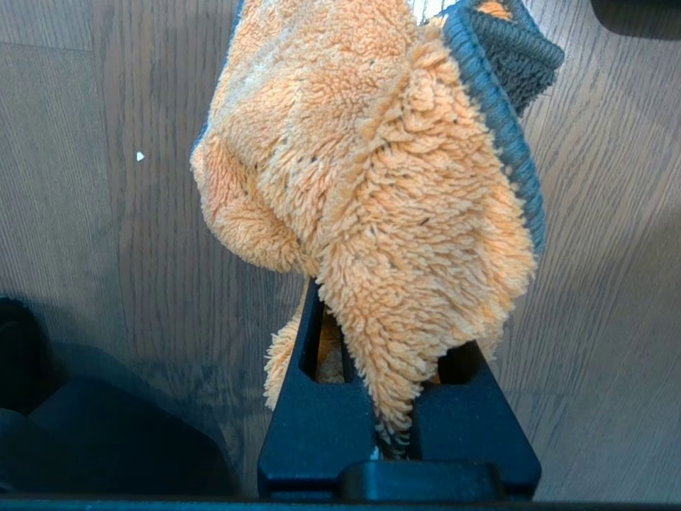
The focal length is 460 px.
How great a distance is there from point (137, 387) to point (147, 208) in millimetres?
213

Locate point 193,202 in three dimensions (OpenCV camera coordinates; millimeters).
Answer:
(-137, -48, 414)

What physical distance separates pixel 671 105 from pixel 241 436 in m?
0.545

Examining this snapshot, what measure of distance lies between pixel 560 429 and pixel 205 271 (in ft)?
1.476

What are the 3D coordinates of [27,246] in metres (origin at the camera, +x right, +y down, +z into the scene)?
(-0.305, -0.009, 0.431)

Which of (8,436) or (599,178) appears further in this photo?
(599,178)

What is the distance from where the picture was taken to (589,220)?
431mm

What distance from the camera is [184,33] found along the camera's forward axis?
14.08 inches

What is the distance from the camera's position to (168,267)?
1.445ft

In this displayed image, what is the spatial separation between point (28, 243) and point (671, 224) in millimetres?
619

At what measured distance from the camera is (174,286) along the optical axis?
44.9cm

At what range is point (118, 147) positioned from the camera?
393 millimetres

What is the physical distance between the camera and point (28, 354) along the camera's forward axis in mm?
449

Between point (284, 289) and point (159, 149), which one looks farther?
point (284, 289)

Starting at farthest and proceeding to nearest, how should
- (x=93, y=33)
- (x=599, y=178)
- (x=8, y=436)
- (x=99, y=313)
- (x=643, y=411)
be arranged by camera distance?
(x=643, y=411), (x=99, y=313), (x=599, y=178), (x=93, y=33), (x=8, y=436)

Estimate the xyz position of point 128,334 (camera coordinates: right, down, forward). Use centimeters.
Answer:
(-22.6, 8.3, 47.2)

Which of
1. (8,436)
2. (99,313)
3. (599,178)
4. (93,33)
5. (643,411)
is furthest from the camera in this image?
(643,411)

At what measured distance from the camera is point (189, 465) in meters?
0.470

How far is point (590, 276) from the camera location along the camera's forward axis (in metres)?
0.456

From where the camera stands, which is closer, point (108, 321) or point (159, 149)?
point (159, 149)

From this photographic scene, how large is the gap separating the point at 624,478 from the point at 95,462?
24.29 inches

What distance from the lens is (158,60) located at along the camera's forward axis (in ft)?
1.198

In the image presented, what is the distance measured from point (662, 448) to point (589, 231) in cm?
33.0
